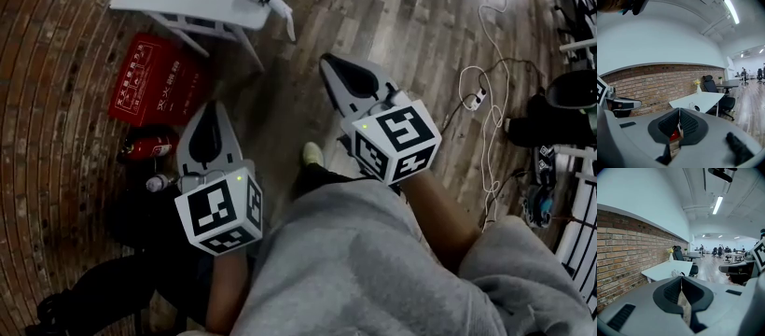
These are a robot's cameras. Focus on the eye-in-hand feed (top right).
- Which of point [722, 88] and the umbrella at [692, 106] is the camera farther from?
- Point [722, 88].
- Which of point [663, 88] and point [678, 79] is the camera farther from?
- Point [678, 79].
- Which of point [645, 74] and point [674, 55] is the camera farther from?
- Point [674, 55].
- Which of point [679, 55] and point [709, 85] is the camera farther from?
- Point [709, 85].
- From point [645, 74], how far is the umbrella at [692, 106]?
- 83.8 cm.
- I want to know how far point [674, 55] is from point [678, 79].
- 46.9 cm.
